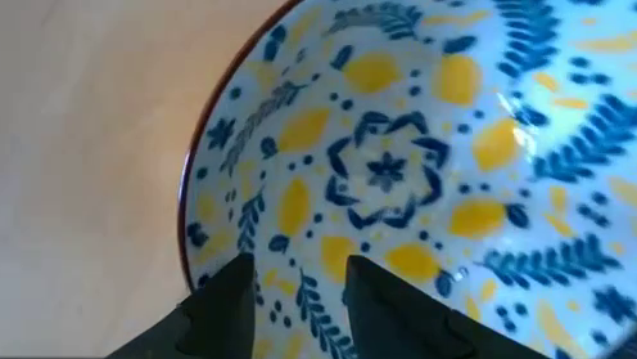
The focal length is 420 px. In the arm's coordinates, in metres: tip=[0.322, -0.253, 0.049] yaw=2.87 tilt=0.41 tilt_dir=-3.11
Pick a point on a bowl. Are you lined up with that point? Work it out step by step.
Bowl: pixel (437, 134)
Going straight down, the gripper lands at: (275, 250)
Offset right in the picture: about 0.057 m
Offset up in the picture: about 0.035 m
Picture right, in the arm's axes = (cos(yaw), sin(yaw)) = (cos(2.87), sin(2.87)) = (-0.963, 0.268)
Picture up, in the arm's axes = (-sin(yaw), cos(yaw)) = (-0.268, -0.963)
Move = offset right * picture right + offset up * picture up = 0.057 * (-0.963, 0.268) + 0.035 * (-0.268, -0.963) = (-0.064, -0.018) m
Goal = tip + move = (0.322, -0.253) + (-0.064, -0.018) = (0.258, -0.271) m
Distance to move = sqrt((-0.064)^2 + (-0.018)^2) = 0.066 m
Lined up (within 0.02 m)? 0.066 >= 0.02, so no
